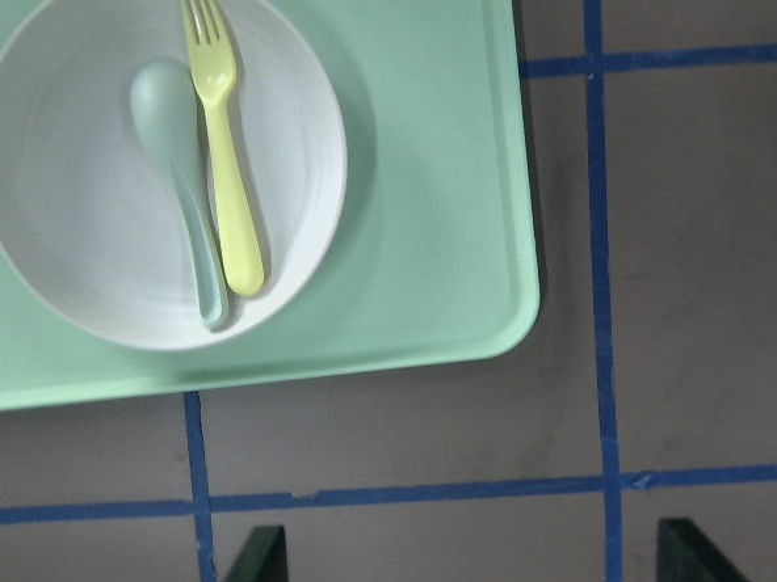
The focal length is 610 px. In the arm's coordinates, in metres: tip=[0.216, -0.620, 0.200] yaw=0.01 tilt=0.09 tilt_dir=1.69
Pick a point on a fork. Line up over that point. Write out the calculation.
Fork: at (208, 39)
Spot straight below the gripper: (450, 411)
Gap right in the image ≈ -0.127 m
Gap up in the image ≈ 0.207 m
Image right, in the arm's axes = (cos(yaw), sin(yaw)) = (cos(0.01), sin(0.01)) = (1.000, 0.010)
Image up, in the arm's axes = (-sin(yaw), cos(yaw)) = (-0.010, 1.000)
Move = gap right · image right + gap up · image up = -0.127 · (1.000, 0.010) + 0.207 · (-0.010, 1.000) = (-0.129, 0.206) m
Target = tip + move = (0.216, -0.620) + (-0.129, 0.206) = (0.087, -0.414) m
Distance to move = √((-0.129)² + 0.206²) = 0.243 m
Already lined up (within 0.02 m)? 0.243 ≥ 0.02, so no
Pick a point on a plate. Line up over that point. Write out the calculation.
Plate: at (92, 223)
Spot straight below the gripper: (450, 411)
Gap right in the image ≈ -0.199 m
Gap up in the image ≈ 0.112 m
Image right, in the arm's axes = (cos(yaw), sin(yaw)) = (cos(0.01), sin(0.01)) = (1.000, 0.010)
Image up, in the arm's axes = (-sin(yaw), cos(yaw)) = (-0.010, 1.000)
Move = gap right · image right + gap up · image up = -0.199 · (1.000, 0.010) + 0.112 · (-0.010, 1.000) = (-0.200, 0.110) m
Target = tip + move = (0.216, -0.620) + (-0.200, 0.110) = (0.016, -0.510) m
Distance to move = √((-0.200)² + 0.110²) = 0.228 m
Already lined up (within 0.02 m)? 0.228 ≥ 0.02, so no
